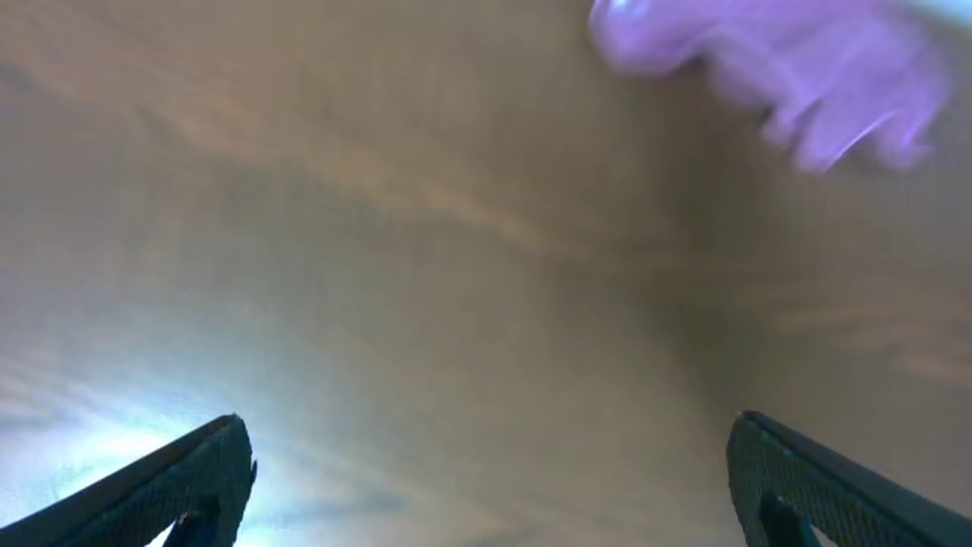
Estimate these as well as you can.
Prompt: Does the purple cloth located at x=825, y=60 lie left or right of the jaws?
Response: Going by the photo, right.

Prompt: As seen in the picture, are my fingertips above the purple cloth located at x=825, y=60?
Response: No.

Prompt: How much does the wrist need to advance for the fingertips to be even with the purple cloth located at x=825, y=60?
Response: I'd say 32.2 centimetres.

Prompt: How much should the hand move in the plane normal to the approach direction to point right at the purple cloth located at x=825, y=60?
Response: It's 25.1 centimetres to the right and 6.4 centimetres up.

